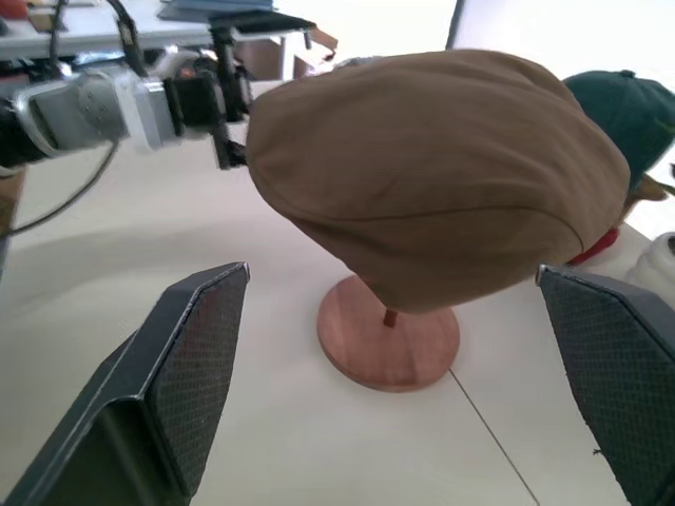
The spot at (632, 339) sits 3 in from the camera.
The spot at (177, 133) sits 13 in from the camera.
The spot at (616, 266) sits 22 in from the camera.
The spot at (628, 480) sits 3 in from the camera.
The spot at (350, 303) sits 18 in from the camera.
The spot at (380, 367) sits 15 in from the camera.
